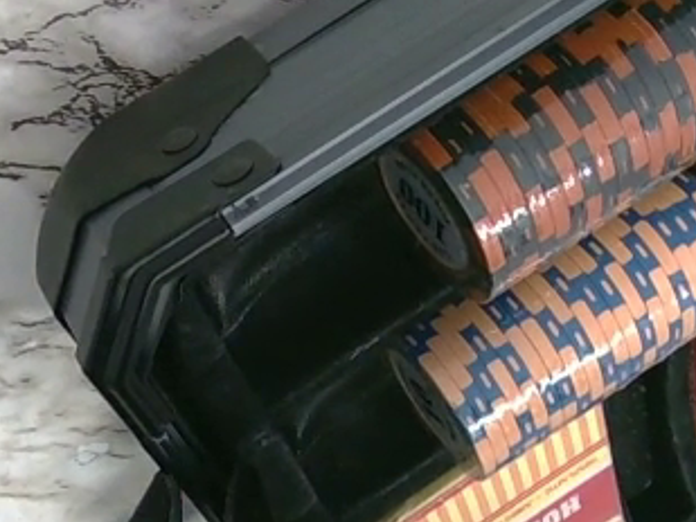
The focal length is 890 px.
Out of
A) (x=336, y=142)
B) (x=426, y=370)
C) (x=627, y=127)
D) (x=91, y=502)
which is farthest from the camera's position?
(x=91, y=502)

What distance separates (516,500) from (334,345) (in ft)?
0.26

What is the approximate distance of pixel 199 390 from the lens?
0.14m

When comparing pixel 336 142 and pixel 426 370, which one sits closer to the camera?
pixel 336 142

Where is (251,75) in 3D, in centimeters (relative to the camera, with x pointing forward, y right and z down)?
(13.8, -1.5, -2.8)

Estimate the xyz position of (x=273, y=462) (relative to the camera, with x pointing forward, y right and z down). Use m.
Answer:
(0.150, -0.013, 0.035)

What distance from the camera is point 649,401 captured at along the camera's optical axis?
248 mm

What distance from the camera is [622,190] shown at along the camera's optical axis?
0.503 feet

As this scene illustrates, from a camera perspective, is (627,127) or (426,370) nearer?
(627,127)

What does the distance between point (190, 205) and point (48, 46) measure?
47mm

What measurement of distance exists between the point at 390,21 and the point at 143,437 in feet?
0.24

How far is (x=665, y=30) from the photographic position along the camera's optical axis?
0.15m

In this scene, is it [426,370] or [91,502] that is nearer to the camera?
[426,370]

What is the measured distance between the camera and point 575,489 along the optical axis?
232mm

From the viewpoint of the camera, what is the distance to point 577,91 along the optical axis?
0.14m

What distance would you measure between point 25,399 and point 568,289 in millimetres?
109

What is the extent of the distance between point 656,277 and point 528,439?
0.04m

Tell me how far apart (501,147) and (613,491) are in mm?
138

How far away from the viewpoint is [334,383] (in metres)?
0.17

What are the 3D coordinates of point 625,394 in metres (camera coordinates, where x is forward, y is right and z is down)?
(0.241, 0.073, 0.036)

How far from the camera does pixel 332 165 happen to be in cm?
12.1

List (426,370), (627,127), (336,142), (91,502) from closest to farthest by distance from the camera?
(336,142), (627,127), (426,370), (91,502)

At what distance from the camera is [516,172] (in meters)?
0.14
